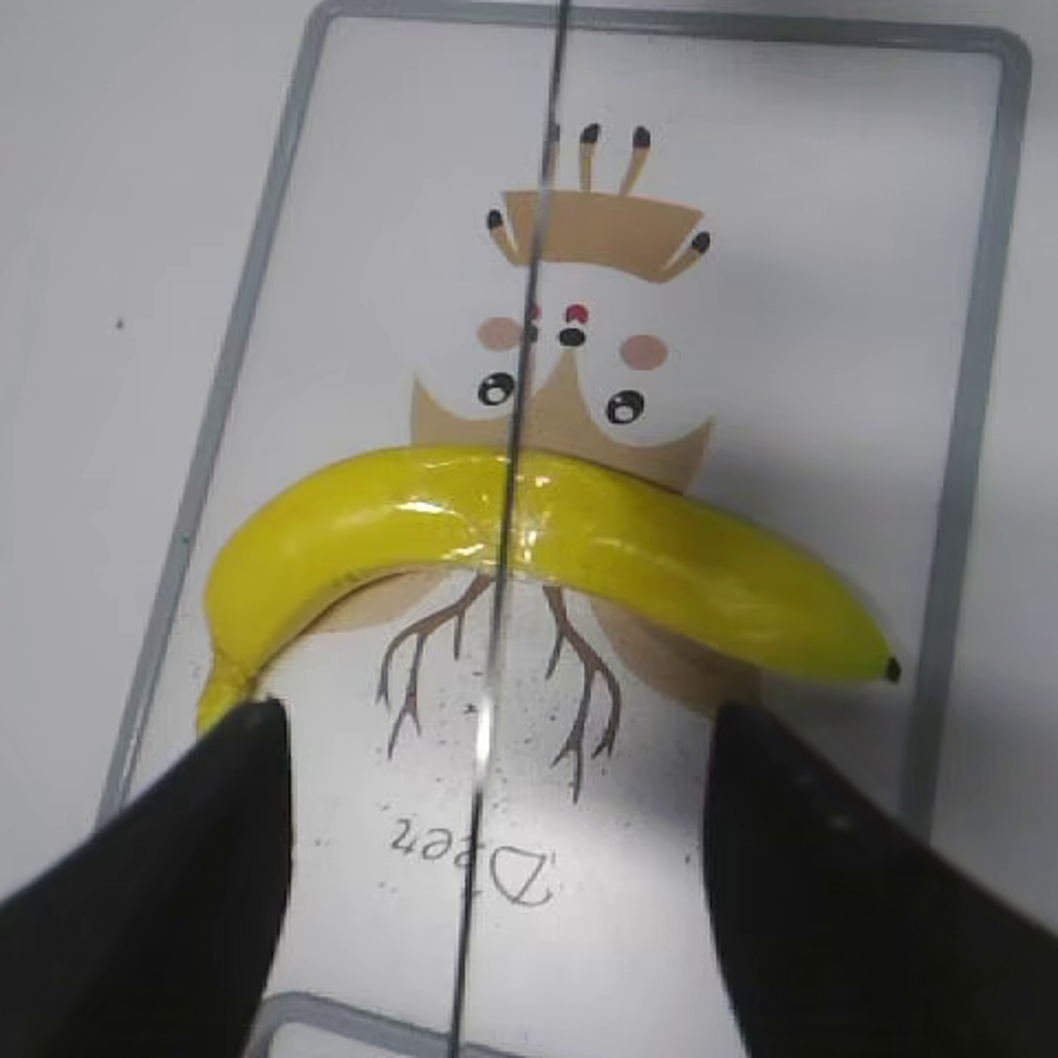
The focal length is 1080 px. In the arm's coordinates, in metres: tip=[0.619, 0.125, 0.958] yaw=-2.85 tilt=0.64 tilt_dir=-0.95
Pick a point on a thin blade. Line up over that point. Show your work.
Thin blade: pixel (488, 704)
Where the gripper would land: (645, 778)
Gap right in the picture: about -0.042 m
Gap up in the picture: about 0.020 m
Picture right, in the arm's axes = (cos(yaw), sin(yaw)) = (cos(-2.85), sin(-2.85)) = (-0.958, -0.287)
Picture up, in the arm's axes = (-sin(yaw), cos(yaw)) = (0.287, -0.958)
Move = gap right * picture right + gap up * picture up = -0.042 * (-0.958, -0.287) + 0.020 * (0.287, -0.958) = (0.046, -0.007) m
Target = tip + move = (0.619, 0.125) + (0.046, -0.007) = (0.665, 0.118) m
Length of the move = sqrt(0.046^2 + (-0.007)^2) = 0.047 m
Already lined up (within 0.02 m)? 0.047 >= 0.02, so no
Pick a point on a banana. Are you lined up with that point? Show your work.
Banana: pixel (596, 530)
Where the gripper would land: (645, 778)
Gap right in the picture: about -0.007 m
Gap up in the picture: about 0.061 m
Picture right, in the arm's axes = (cos(yaw), sin(yaw)) = (cos(-2.85), sin(-2.85)) = (-0.958, -0.287)
Picture up, in the arm's axes = (-sin(yaw), cos(yaw)) = (0.287, -0.958)
Move = gap right * picture right + gap up * picture up = -0.007 * (-0.958, -0.287) + 0.061 * (0.287, -0.958) = (0.024, -0.056) m
Target = tip + move = (0.619, 0.125) + (0.024, -0.056) = (0.643, 0.069) m
Length of the move = sqrt(0.024^2 + (-0.056)^2) = 0.061 m
Lined up (within 0.02 m)? 0.061 >= 0.02, so no
